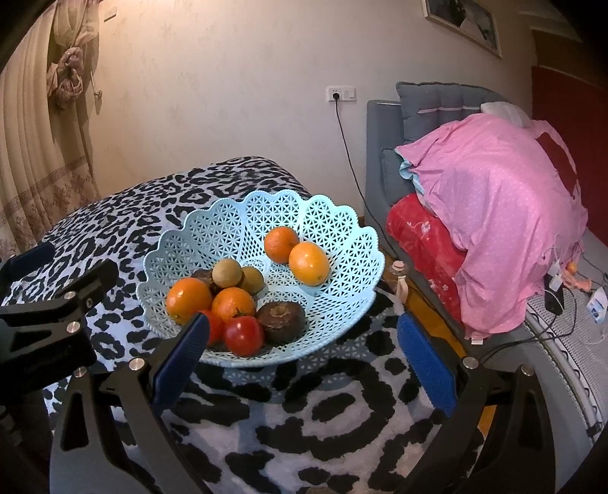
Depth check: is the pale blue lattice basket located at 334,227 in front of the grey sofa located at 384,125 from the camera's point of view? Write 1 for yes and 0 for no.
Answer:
1
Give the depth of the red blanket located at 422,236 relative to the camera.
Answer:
Approximately 1.003 meters
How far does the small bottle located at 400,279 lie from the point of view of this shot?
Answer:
Approximately 0.965 meters
